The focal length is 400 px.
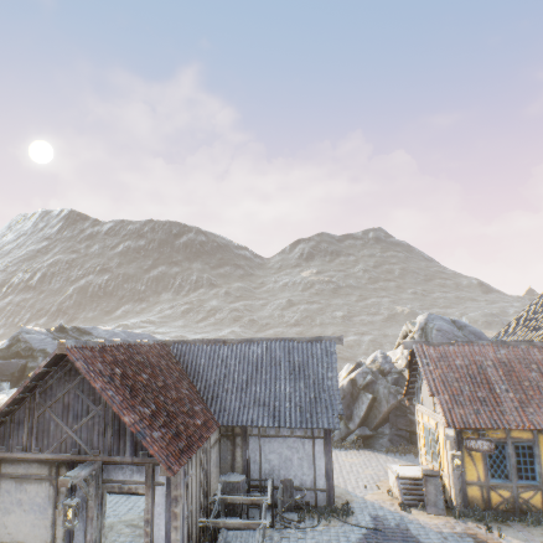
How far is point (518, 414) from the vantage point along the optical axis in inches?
582

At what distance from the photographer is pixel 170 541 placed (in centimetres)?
964

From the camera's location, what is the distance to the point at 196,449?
10942 millimetres

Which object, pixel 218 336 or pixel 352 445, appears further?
pixel 218 336

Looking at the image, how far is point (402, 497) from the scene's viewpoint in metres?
15.2

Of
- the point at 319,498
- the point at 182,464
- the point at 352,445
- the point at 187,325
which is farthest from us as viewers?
the point at 187,325

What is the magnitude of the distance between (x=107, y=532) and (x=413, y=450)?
51.7 ft

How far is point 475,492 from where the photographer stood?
575 inches

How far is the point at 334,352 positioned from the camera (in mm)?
16429

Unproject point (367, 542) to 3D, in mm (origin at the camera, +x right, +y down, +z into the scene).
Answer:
(2799, 8205, 12268)

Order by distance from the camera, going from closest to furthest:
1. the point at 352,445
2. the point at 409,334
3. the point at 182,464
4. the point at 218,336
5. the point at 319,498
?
the point at 182,464
the point at 319,498
the point at 352,445
the point at 409,334
the point at 218,336

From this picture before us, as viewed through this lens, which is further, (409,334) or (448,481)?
(409,334)

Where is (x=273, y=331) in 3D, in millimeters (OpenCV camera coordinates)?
(-90, 11479, 73330)

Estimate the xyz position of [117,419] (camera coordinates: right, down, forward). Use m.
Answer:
(-4.07, 3.93, 9.97)

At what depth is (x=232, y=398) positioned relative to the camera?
49.7 feet

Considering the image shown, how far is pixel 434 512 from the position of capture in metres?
14.4

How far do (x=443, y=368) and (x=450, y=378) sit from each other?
20.0 inches

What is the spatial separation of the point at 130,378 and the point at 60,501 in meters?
3.53

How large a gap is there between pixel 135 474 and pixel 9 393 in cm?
1605

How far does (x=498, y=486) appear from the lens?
47.9ft

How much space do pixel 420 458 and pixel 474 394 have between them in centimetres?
463

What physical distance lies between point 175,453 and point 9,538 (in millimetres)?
5187

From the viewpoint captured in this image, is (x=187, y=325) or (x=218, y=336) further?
(x=187, y=325)
